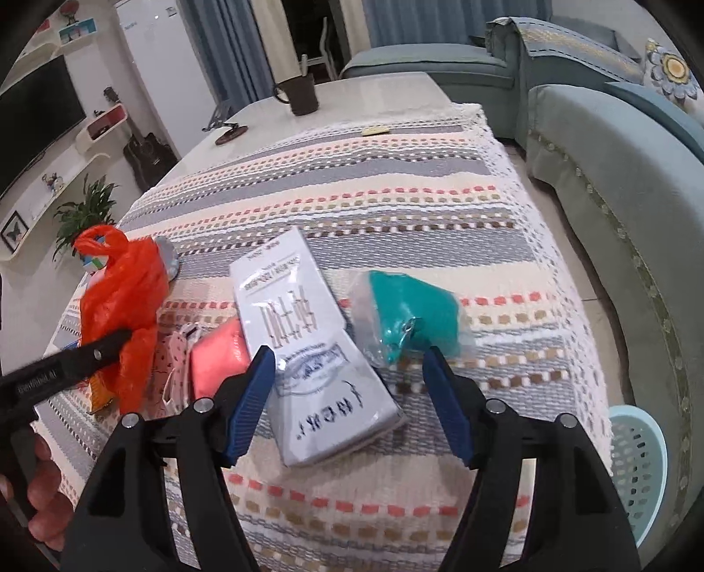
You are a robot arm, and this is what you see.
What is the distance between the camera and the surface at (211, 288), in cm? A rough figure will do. I'd estimate 22 cm.
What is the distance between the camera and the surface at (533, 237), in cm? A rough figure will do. I'd estimate 18 cm.
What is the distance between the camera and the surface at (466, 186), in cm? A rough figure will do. I'd estimate 23 cm.
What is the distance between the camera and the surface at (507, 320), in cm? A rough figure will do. I'd estimate 14 cm.
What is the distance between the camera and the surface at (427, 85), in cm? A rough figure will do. I'd estimate 55 cm.
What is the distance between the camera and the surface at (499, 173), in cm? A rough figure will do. I'd estimate 24 cm.
